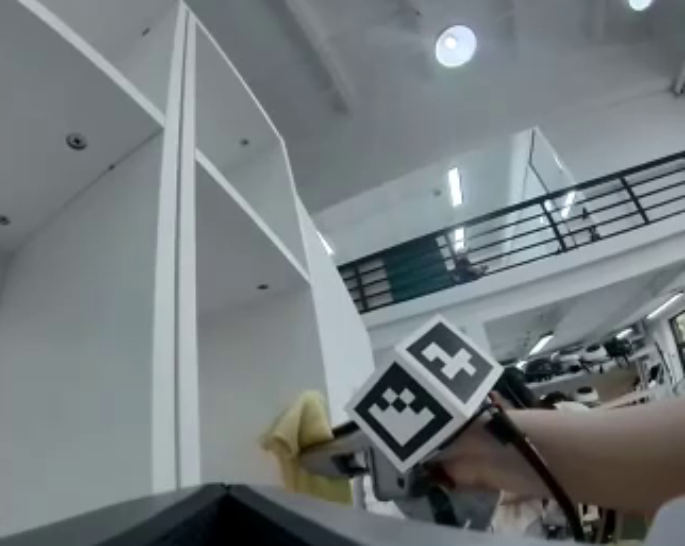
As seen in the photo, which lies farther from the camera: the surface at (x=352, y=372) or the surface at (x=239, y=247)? surface at (x=352, y=372)
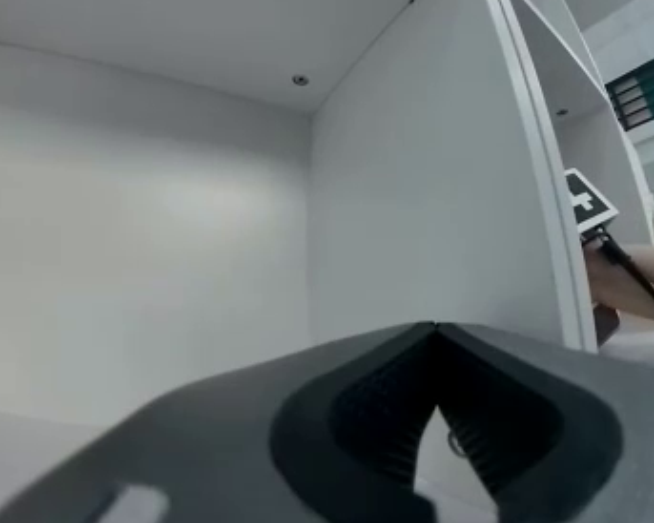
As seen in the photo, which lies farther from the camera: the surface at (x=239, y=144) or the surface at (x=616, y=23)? surface at (x=616, y=23)
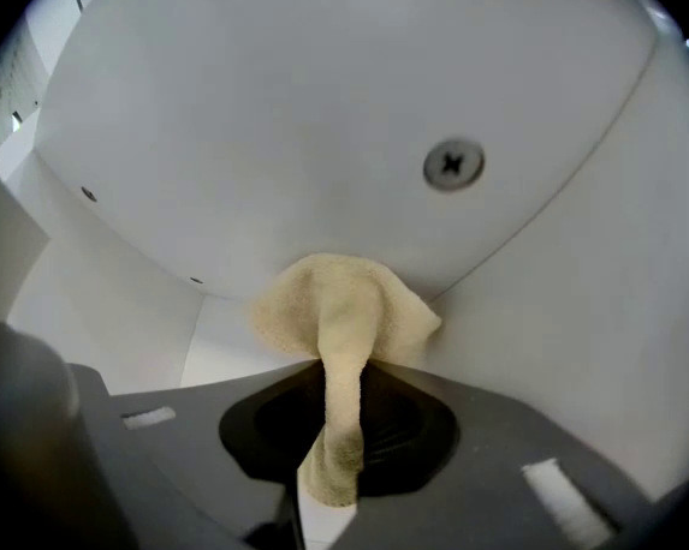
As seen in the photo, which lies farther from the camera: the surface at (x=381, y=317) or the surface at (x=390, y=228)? surface at (x=381, y=317)
